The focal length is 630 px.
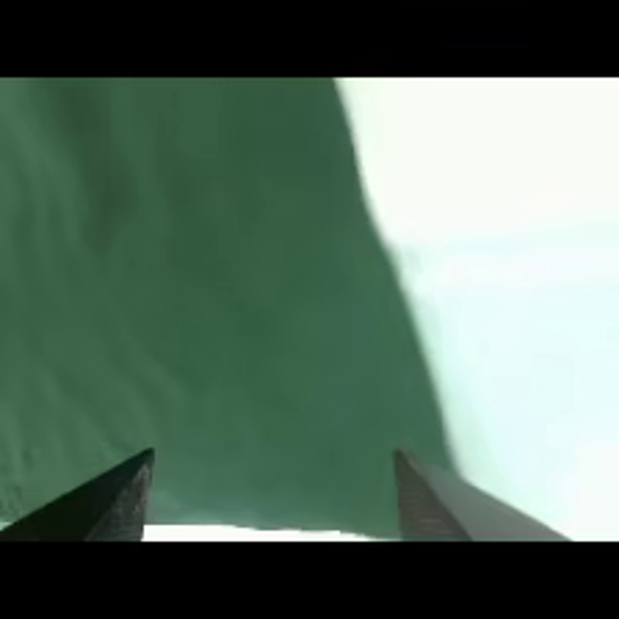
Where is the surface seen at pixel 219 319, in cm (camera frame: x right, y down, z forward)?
(-2.4, -1.2, 31.2)

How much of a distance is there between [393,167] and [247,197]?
0.068 m

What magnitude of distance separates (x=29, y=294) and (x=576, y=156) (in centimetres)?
28.8

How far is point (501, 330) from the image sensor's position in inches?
9.64

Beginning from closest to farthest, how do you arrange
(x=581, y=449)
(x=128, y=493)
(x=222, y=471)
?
(x=128, y=493)
(x=581, y=449)
(x=222, y=471)

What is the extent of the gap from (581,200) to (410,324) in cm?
7.8

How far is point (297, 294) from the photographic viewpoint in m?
0.286

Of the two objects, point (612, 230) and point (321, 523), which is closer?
point (612, 230)

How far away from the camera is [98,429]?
38.5 centimetres

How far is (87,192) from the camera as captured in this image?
1.074 ft

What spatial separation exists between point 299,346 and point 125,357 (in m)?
0.112

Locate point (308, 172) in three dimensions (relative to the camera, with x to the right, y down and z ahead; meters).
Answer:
(0.016, -0.072, 0.264)

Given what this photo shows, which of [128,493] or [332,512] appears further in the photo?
[332,512]

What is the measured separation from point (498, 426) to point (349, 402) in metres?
0.066

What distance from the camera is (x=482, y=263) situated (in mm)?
241

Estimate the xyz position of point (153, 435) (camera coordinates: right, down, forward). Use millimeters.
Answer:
(-66, 52, 363)

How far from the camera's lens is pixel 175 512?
0.376 m

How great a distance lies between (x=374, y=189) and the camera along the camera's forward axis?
9.95 inches

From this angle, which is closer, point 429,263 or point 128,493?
point 128,493

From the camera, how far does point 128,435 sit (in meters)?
0.375

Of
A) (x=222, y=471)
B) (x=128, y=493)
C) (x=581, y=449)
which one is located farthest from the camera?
(x=222, y=471)

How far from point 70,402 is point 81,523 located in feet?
0.844

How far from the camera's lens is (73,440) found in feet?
1.288
